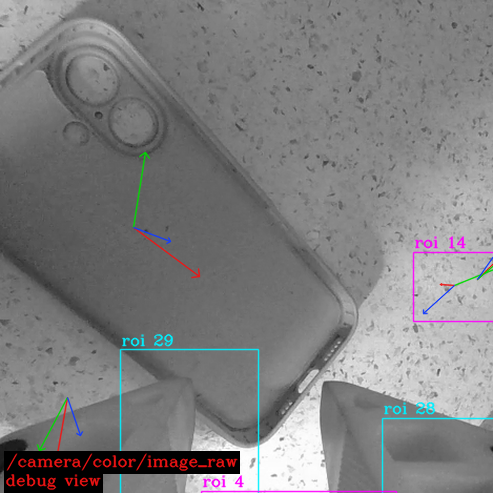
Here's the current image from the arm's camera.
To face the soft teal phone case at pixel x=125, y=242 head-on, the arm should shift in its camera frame up.
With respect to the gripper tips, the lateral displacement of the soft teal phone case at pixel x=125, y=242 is 45 mm to the left.
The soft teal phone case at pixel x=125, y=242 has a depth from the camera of 140 mm.
